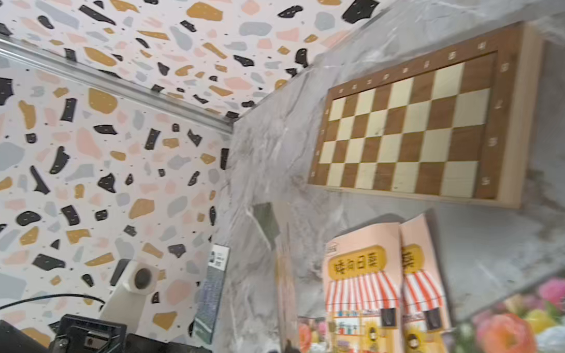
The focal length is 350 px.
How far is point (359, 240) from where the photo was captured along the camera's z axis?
0.354 m

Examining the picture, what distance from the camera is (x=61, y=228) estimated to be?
2.493ft

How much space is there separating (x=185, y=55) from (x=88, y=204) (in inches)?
15.30

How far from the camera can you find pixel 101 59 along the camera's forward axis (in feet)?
2.441

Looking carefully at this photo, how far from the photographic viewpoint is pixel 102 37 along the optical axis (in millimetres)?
665

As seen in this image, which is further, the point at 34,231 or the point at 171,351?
the point at 34,231

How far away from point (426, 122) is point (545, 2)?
115 millimetres

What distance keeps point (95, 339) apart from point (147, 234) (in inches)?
21.27

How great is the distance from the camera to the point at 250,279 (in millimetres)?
580

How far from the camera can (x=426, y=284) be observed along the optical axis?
0.287 metres

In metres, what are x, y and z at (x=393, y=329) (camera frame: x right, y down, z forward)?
(0.094, 0.121, 0.297)

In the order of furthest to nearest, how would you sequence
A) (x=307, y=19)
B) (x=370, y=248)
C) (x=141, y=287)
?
1. (x=307, y=19)
2. (x=141, y=287)
3. (x=370, y=248)

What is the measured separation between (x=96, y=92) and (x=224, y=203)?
0.388m

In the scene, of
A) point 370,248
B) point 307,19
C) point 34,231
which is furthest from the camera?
point 34,231

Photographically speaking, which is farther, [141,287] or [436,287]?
[141,287]

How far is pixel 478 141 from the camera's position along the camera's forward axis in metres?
0.245

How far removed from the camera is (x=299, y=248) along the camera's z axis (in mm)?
474

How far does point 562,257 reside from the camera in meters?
0.211

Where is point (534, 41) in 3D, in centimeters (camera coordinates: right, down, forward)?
(17.6, -8.8, 24.1)

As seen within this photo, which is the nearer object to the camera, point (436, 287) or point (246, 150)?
point (436, 287)

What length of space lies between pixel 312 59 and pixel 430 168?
39.3 cm

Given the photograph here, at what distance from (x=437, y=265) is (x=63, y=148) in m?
0.795

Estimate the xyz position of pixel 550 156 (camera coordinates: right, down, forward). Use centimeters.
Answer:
(17.7, -1.3, 22.9)
